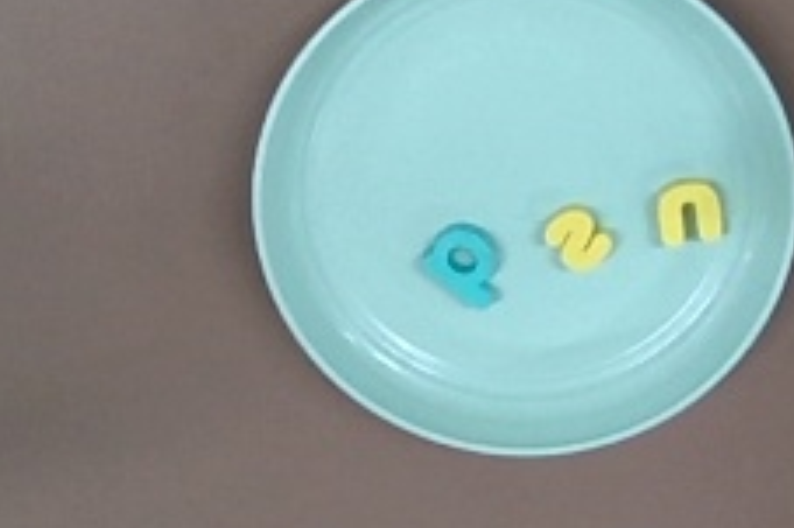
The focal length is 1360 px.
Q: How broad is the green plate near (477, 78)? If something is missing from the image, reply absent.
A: 0.20 metres
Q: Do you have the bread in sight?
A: no
